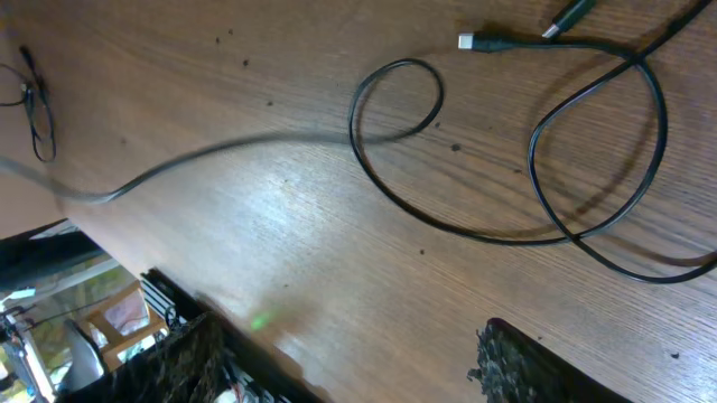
the small plug at (558,27) vertical alignment error from the gripper axis, hand camera = 7.5 cm up
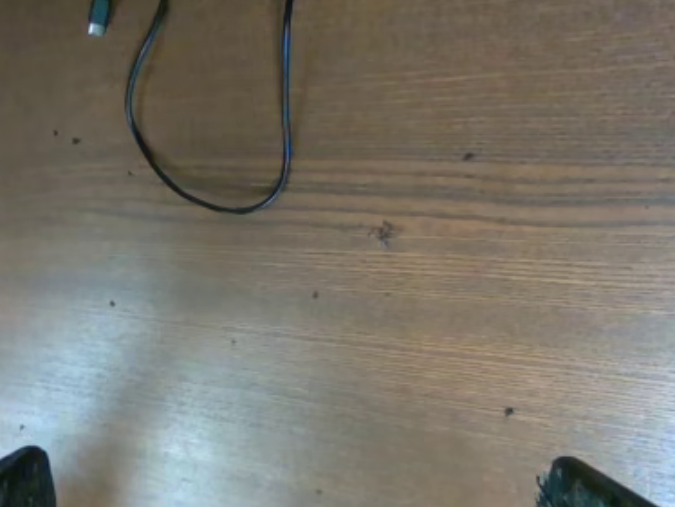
the small plug vertical alignment error from the gripper axis, hand camera = 7.2 cm up
